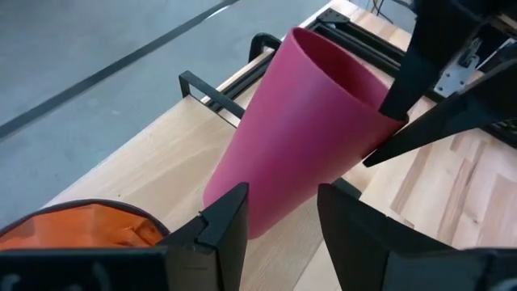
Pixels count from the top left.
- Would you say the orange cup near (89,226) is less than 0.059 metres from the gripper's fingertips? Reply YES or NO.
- NO
